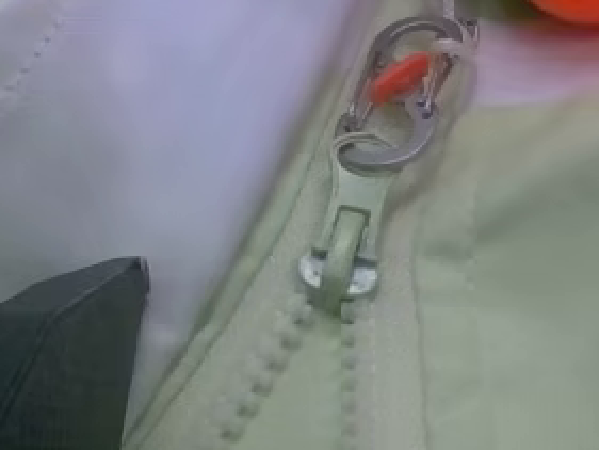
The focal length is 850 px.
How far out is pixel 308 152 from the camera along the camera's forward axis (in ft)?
0.405

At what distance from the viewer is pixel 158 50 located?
11.9cm

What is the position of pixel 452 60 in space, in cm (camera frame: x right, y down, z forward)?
(2.4, -2.5, 12.8)

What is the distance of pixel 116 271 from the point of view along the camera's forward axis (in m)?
0.100

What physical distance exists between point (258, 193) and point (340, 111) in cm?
1.9

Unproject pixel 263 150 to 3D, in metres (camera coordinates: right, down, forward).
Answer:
(-0.005, -0.011, 0.119)

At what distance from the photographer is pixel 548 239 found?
4.49 inches

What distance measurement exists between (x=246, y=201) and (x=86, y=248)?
0.023 m

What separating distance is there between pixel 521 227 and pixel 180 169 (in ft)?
0.156

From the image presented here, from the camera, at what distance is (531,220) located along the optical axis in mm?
115

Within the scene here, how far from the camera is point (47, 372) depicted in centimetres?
7.7

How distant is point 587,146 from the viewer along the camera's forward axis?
0.379ft

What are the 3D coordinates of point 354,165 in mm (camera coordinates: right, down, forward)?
(8, -9, 120)

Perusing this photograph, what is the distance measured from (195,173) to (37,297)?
34 millimetres

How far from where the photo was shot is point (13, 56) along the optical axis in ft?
0.358

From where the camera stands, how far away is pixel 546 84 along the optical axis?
128 millimetres
